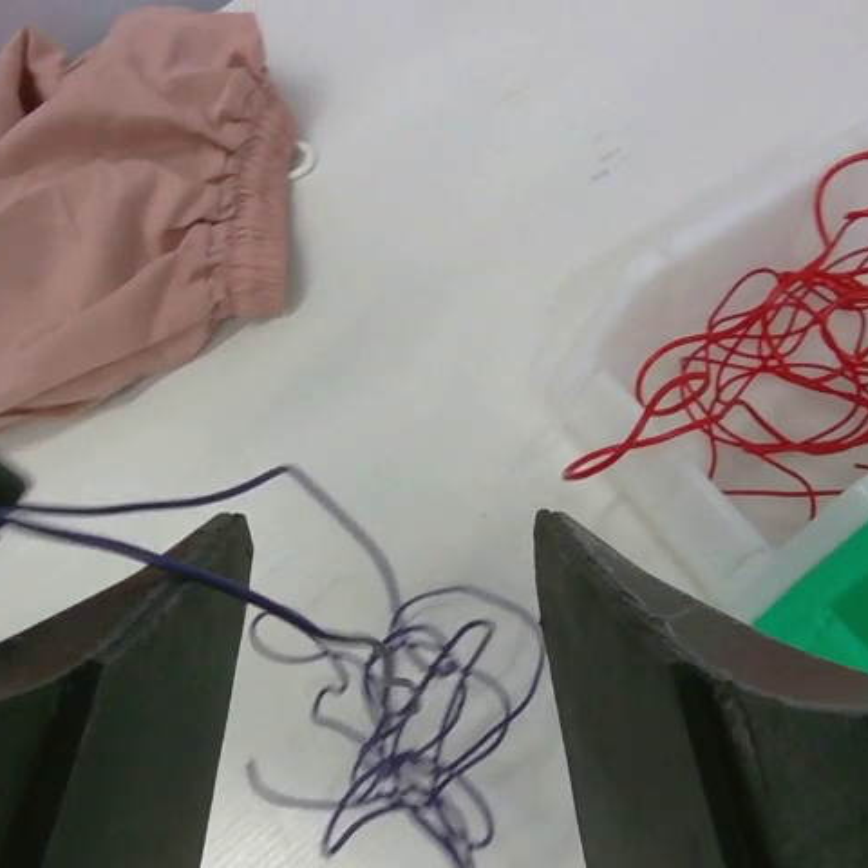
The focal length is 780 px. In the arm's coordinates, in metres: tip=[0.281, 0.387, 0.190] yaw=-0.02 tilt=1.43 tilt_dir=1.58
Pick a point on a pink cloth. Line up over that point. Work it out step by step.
Pink cloth: pixel (62, 217)
Where the gripper would land: (487, 716)
Gap right in the image: about -0.203 m
Gap up in the image: about 0.248 m
Image right, in the arm's axes = (cos(yaw), sin(yaw)) = (cos(-0.02), sin(-0.02)) = (1.000, -0.020)
Image up, in the arm's axes = (-sin(yaw), cos(yaw)) = (0.020, 1.000)
Move = gap right * image right + gap up * image up = -0.203 * (1.000, -0.020) + 0.248 * (0.020, 1.000) = (-0.198, 0.252) m
Target = tip + move = (0.281, 0.387) + (-0.198, 0.252) = (0.083, 0.639) m
Distance to move = sqrt((-0.198)^2 + 0.252^2) = 0.320 m
Lined up before the move (within 0.02 m)? 0.320 >= 0.02, so no
